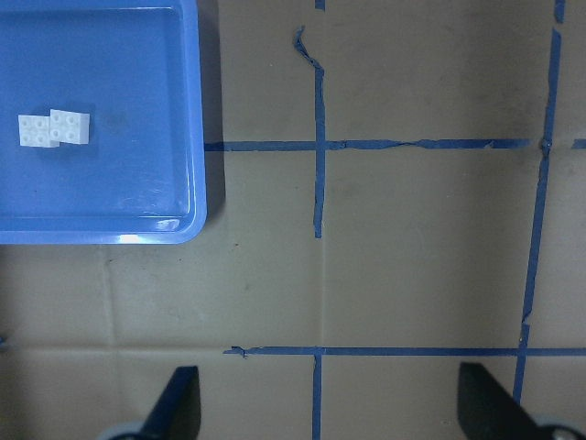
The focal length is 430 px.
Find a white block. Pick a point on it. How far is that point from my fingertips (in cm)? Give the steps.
Where the fingertips would meet: at (326, 373), depth ~ 16.0 cm
White block: at (70, 126), depth ~ 44.0 cm
Forward = object depth - fingertip depth = 44.0 - 16.0 = 28.0 cm
Right of the fingertips ~ -24.4 cm
Down from the fingertips ~ -15.5 cm
Total distance = sqrt(forward**2 + right**2 + down**2) = sqrt(28.0**2 + (-24.4)**2 + (-15.5)**2) = 40.2 cm
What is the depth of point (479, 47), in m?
0.430
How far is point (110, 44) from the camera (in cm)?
43.9
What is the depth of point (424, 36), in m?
0.429
